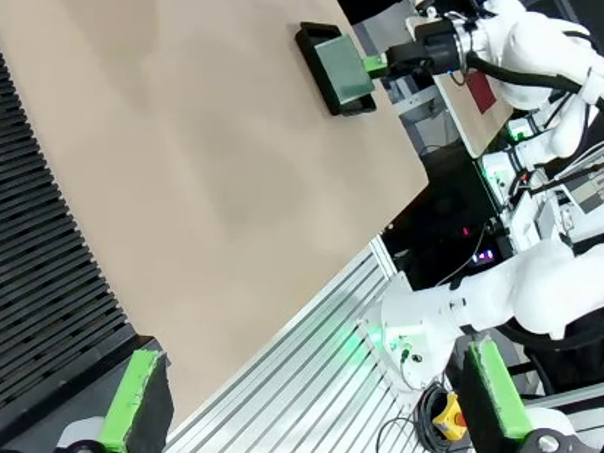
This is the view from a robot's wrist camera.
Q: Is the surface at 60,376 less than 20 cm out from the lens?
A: nope
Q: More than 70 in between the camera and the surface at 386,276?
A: nope
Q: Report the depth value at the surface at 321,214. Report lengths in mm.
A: 792 mm
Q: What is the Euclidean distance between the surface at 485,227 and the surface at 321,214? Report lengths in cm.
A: 150.6 cm
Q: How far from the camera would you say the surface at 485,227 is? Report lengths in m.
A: 2.110 m
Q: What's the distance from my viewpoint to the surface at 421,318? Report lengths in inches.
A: 40.3 in
